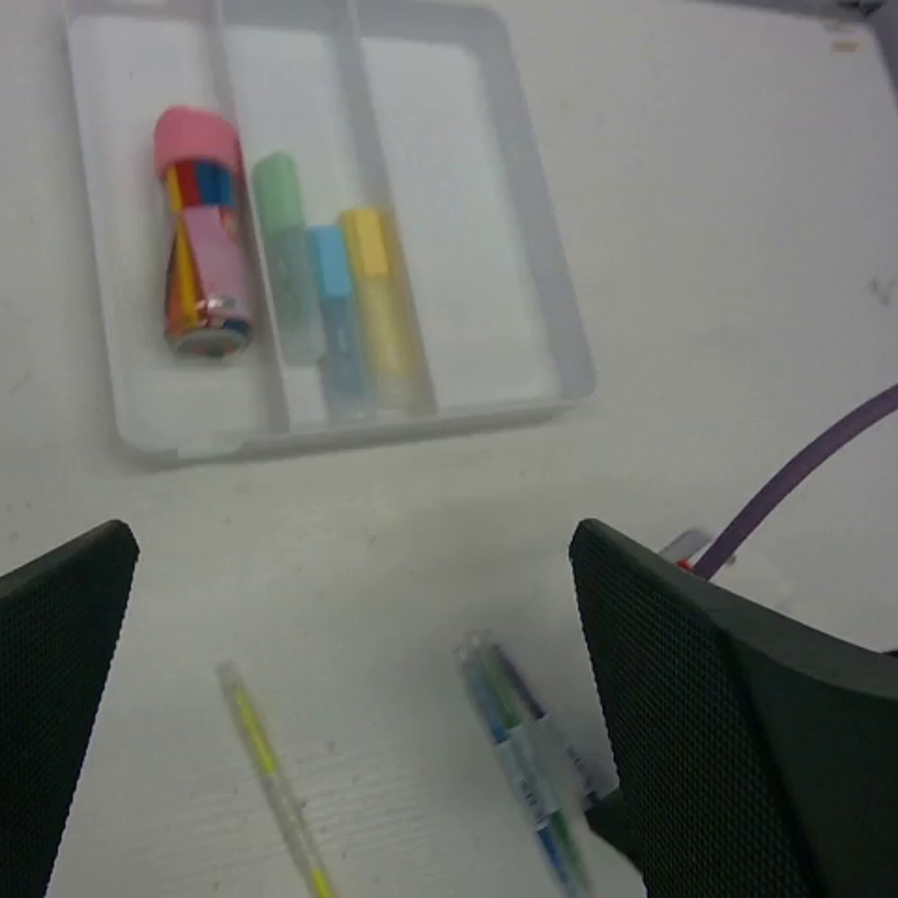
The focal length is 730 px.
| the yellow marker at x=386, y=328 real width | 2.6 centimeters |
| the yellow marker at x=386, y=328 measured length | 11.5 centimeters |
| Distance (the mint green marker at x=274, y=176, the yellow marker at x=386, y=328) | 10.2 centimeters |
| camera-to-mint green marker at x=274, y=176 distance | 39.6 centimeters |
